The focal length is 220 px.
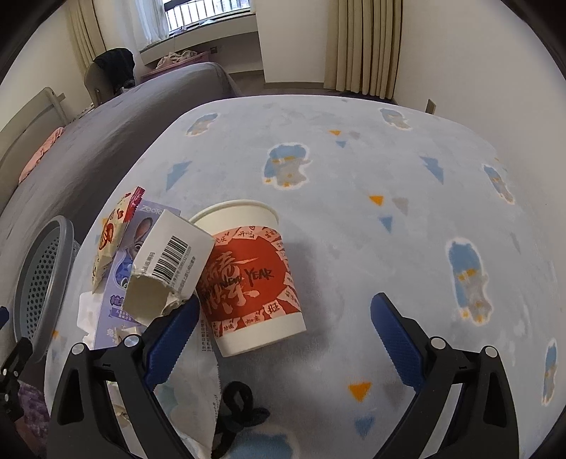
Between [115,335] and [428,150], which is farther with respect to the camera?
[428,150]

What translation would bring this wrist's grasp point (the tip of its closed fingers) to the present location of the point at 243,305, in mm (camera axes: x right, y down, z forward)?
(-22, -4, -25)

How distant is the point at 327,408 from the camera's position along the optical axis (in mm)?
112

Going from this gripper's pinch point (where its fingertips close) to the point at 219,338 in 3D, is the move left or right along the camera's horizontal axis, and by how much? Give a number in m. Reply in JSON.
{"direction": "left", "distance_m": 0.036}

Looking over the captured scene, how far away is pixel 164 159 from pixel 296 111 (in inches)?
9.06

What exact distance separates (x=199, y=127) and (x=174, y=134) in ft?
0.172

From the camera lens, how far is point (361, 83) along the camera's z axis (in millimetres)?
1249

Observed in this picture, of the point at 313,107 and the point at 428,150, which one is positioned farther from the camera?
the point at 313,107

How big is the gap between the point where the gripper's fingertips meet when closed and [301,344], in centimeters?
3.9

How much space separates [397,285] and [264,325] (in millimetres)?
115

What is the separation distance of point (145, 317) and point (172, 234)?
4.4 cm

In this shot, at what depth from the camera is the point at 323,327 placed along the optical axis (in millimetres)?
145

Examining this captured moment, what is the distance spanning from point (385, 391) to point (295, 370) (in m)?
0.067

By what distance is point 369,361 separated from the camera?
0.127 m

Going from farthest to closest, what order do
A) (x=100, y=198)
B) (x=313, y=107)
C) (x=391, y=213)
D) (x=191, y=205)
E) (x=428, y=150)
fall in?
(x=100, y=198)
(x=313, y=107)
(x=428, y=150)
(x=191, y=205)
(x=391, y=213)

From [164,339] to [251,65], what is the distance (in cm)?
260.6

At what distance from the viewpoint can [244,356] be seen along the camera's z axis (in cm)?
13.8

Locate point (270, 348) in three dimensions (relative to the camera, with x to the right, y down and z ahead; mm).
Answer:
(-10, 76, 140)

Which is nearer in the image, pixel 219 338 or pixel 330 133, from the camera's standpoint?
pixel 219 338

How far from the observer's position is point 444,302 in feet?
0.462

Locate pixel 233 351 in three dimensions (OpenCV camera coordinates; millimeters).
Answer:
(-26, 57, 99)

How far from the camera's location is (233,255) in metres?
0.114

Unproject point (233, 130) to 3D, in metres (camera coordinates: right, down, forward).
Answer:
(-0.080, -0.172, 0.302)

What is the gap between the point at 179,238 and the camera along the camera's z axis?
0.307 ft

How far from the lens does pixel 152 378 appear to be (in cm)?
5.4

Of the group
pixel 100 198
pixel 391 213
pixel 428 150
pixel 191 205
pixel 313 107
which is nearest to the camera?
pixel 391 213

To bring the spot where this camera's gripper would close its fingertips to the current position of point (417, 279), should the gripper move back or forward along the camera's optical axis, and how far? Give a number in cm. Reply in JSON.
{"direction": "forward", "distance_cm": 2.6}
